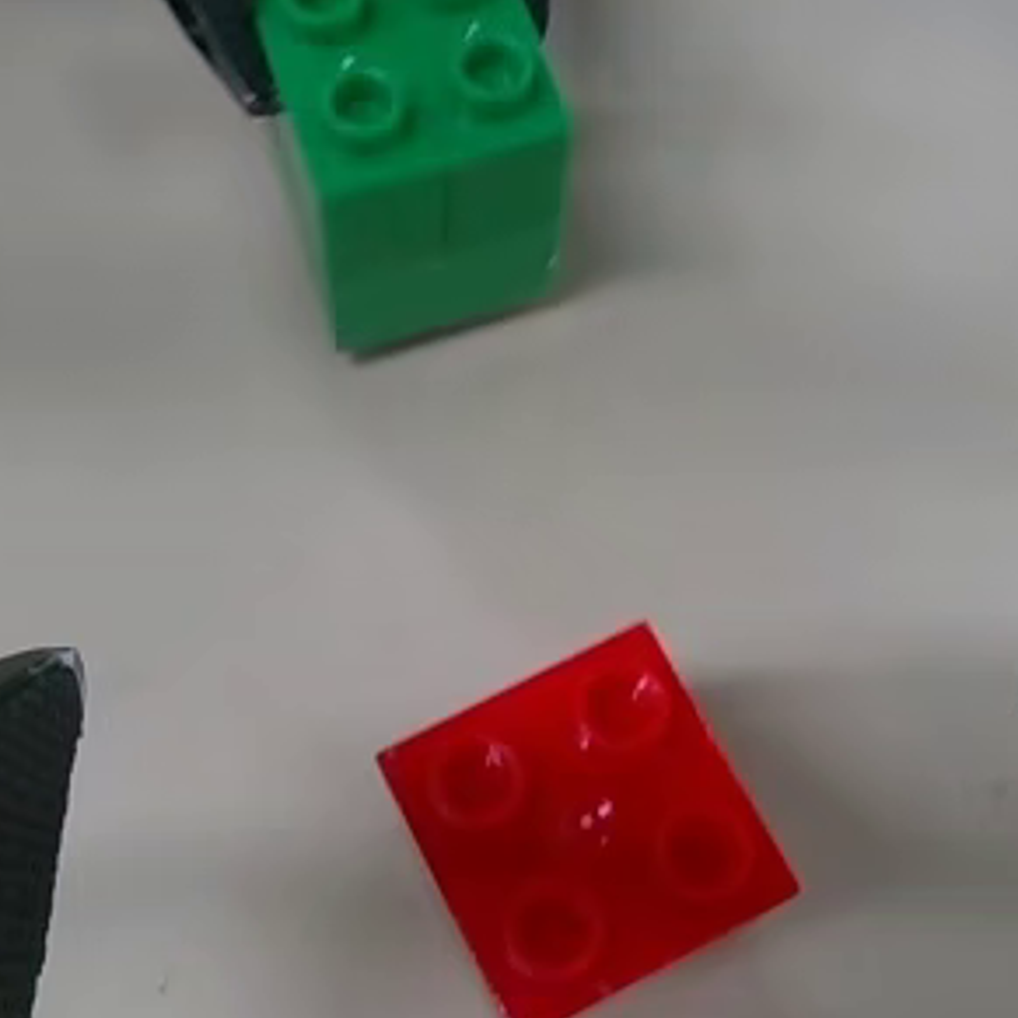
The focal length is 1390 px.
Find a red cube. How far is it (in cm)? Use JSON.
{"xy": [592, 837], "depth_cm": 12.6}
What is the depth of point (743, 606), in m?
0.165
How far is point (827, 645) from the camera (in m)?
0.163
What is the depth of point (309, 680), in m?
0.164
